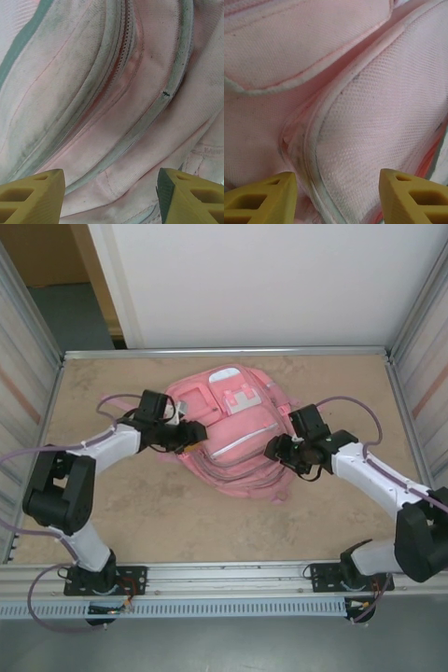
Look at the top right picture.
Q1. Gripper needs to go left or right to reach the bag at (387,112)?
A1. Going by the photo, right.

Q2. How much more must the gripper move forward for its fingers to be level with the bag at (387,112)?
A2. It's 0.035 meters.

